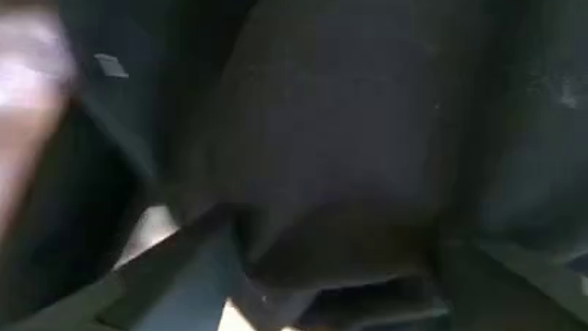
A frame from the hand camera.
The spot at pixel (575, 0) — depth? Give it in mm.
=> 93
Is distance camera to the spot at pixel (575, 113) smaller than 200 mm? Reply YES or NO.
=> YES.
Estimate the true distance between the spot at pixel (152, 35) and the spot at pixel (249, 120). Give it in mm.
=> 38
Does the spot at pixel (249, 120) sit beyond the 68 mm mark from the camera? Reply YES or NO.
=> YES.
